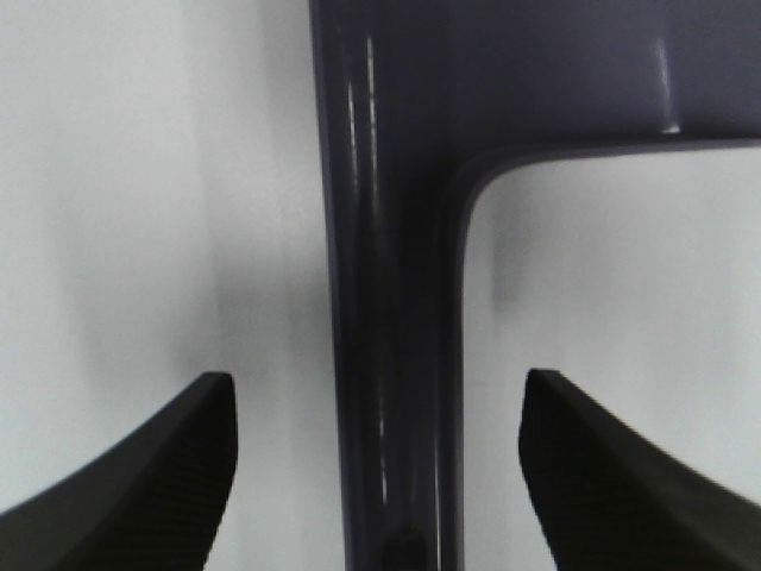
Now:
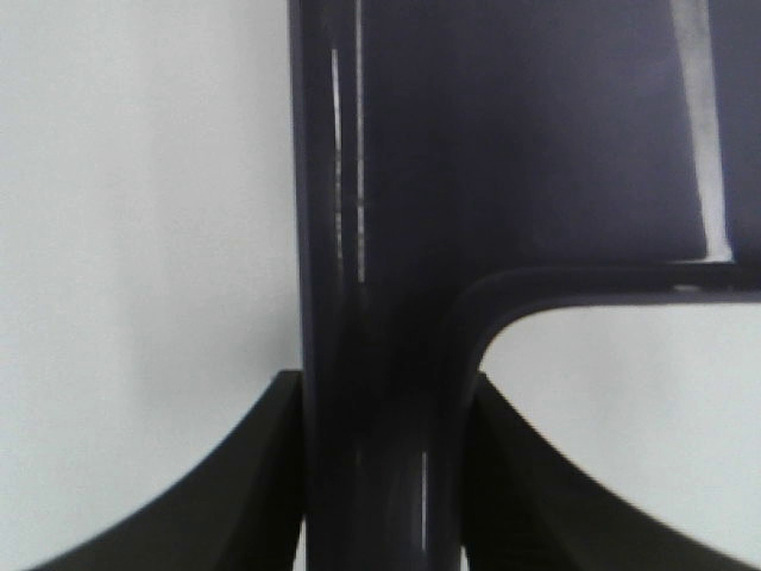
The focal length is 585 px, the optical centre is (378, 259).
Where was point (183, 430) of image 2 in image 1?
[175, 315]
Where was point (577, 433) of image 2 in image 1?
[667, 322]
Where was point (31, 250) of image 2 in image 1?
out of view
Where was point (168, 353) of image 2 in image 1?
[150, 220]
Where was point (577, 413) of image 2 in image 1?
[669, 297]
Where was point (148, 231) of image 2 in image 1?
[112, 57]
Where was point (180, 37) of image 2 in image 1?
out of view
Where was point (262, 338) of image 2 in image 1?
[268, 202]
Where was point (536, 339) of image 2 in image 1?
[623, 203]
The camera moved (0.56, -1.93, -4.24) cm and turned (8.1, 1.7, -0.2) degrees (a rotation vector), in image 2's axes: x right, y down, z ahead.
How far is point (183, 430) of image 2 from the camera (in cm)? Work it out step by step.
In image 1: (175, 315)
Lens distortion: small
With the camera's turn undone = (175, 315) rotated by (-8.1, -1.7, 0.2) degrees = (150, 401)
Shift in x = 150 − 183 = -33 px
Pixels from centre = 150 − 378 = -228 px
Depth = (focal length × move right − pixels from centre × move ahead) ÷ shift = (585 × 0.56 − (-228) × (-4.24)) ÷ (-33) = (327.6 − 966.72) ÷ (-33) = -639.12 ÷ (-33) = 19.4 cm
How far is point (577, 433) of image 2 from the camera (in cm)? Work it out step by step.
In image 1: (667, 322)
Lens distortion: small
With the camera's turn undone = (667, 322) rotated by (-8.1, -1.7, 0.2) degrees = (652, 407)
Shift in x = 652 − 577 = 75 px
Pixels from centre = 652 − 378 = 274 px
Depth = (focal length × move right − pixels from centre × move ahead) ÷ shift = (585 × 0.56 − 274 × (-4.24)) ÷ 75 = (327.6 − (-1161.76)) ÷ 75 = 1489.36 ÷ 75 = 19.9 cm
